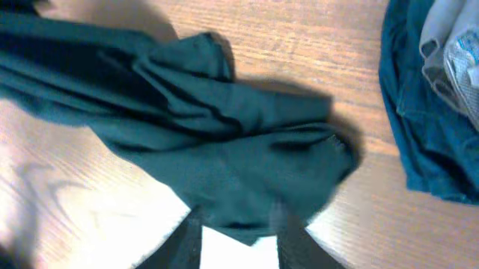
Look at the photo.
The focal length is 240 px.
Input: can u tell if the cloth at (225, 134) is left or right of gripper
Output: Left!
Input: Along the approach direction, how far must the gripper still advance to reach the cloth at (225, 134)?
Output: 0.207 m in the pointing direction.
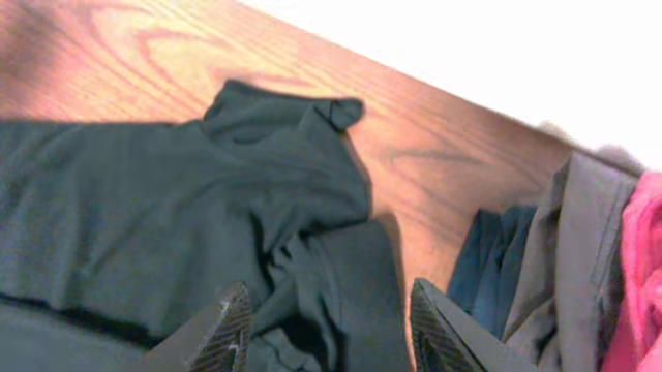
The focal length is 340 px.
Input: can u tell if the grey garment at (584, 248) is left or right of gripper
Output: Right!
Input: Along the approach direction, how far must the gripper still advance to reach the grey garment at (584, 248)?
Output: 0.121 m in the pointing direction.
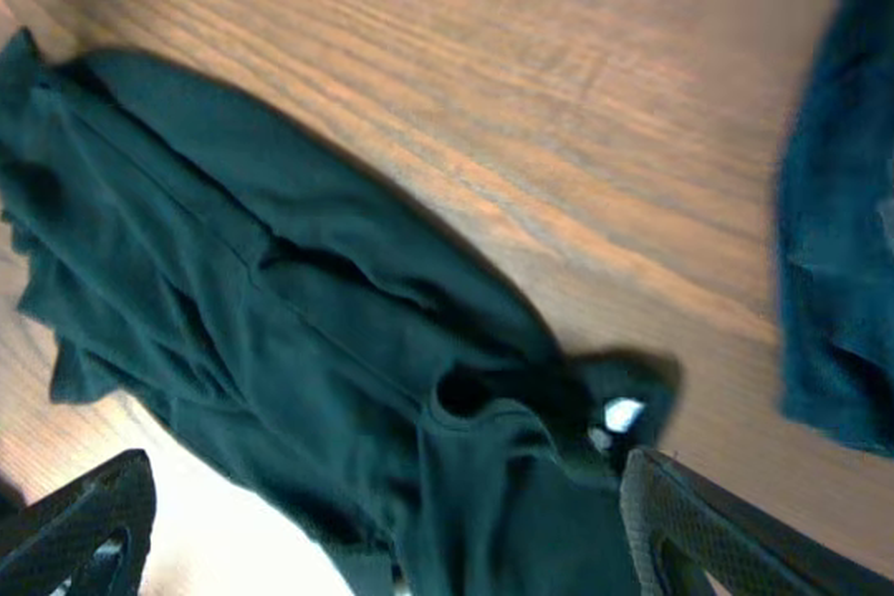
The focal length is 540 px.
Input: can u tell if the garment at (307, 331) is left or right of gripper
Output: Left!
Input: Along the approach direction, how far must the gripper still advance to reach the garment at (307, 331)?
Output: 0.211 m in the pointing direction.
